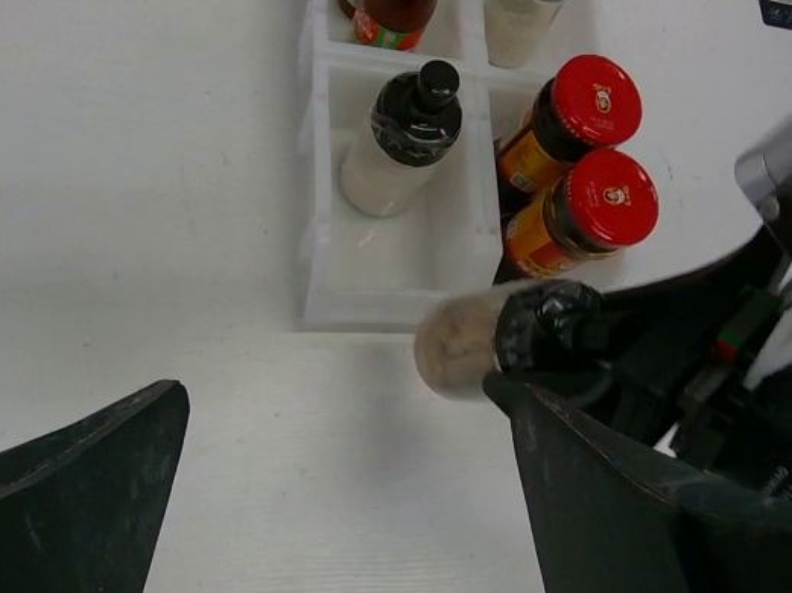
Input: Sideways move to line up with the white divided tray @ (373, 272), please. [cm]
Output: right: 0.8
Input: With respect to the gripper, is the red-lidded amber jar @ (599, 209) located on the left or on the right?
Output: right
Input: How far across, left or right, is the brownish dark-topped bottle @ (397, 6) from the jaws, in cm?
Output: right: 2.3
